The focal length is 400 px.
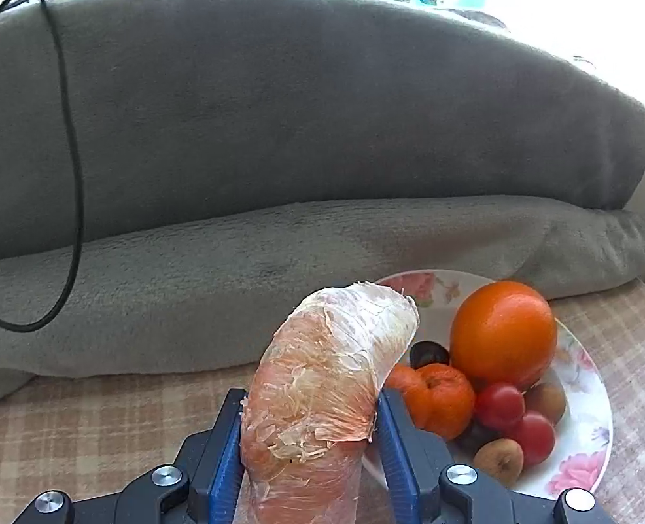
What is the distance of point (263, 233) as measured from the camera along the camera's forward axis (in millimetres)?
214

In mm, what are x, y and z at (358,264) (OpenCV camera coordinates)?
(21, 1, 236)

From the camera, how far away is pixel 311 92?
7.88 inches

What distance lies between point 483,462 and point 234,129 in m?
0.206

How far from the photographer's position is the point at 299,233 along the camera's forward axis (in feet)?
0.725

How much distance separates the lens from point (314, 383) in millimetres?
102

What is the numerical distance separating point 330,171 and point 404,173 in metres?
0.052

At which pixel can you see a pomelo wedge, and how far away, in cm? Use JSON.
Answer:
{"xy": [322, 417], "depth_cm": 9.6}

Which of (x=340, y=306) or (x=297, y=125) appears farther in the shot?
(x=297, y=125)

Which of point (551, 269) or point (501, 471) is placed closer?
point (501, 471)

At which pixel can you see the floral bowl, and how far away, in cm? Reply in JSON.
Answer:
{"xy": [591, 450], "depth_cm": 16.8}

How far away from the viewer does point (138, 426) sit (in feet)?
0.598

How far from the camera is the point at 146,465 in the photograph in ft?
0.543

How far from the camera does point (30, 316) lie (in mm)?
159

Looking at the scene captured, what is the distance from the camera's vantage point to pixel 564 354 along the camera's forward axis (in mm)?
229

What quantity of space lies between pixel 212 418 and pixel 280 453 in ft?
0.397

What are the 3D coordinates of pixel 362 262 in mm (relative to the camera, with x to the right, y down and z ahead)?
(23, 0, 238)

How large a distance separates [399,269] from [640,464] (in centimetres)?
22.7

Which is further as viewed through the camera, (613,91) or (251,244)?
(613,91)
